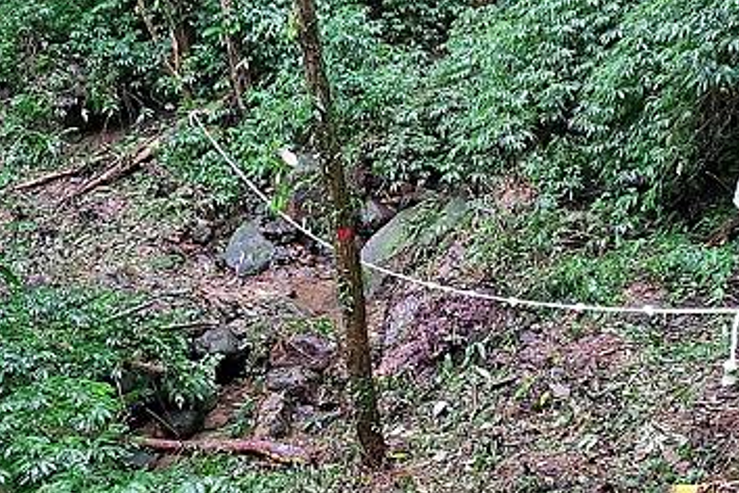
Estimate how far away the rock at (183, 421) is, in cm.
627.5
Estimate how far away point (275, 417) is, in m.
6.08
